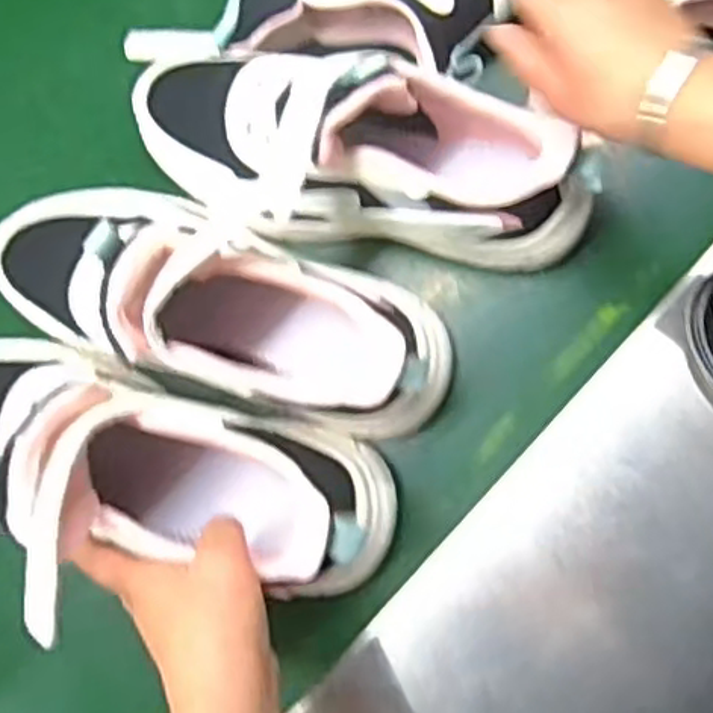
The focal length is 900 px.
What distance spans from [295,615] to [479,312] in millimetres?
204

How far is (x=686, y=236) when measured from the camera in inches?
20.15

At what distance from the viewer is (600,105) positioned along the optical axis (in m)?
0.35

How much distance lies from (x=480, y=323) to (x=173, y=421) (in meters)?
0.19

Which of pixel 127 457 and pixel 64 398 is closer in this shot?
pixel 64 398

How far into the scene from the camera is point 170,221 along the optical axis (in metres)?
0.51

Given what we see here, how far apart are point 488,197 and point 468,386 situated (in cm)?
13.7

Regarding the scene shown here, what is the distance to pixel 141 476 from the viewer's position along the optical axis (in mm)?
521

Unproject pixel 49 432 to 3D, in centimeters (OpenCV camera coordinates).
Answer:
(-13.3, 3.0, 43.1)

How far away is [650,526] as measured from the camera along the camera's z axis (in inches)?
19.07

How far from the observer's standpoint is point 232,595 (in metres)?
0.43

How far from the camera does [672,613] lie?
484 millimetres

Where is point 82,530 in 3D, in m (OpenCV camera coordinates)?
(-0.127, 0.079, 0.470)

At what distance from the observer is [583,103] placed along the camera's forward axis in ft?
1.17

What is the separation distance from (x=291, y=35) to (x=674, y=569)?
38.8cm

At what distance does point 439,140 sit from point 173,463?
0.24 meters

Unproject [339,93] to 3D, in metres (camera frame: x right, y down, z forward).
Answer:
(-0.008, -0.125, 0.417)

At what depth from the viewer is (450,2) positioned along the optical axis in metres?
0.48

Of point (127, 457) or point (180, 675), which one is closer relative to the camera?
point (180, 675)

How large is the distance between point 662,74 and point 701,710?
331mm
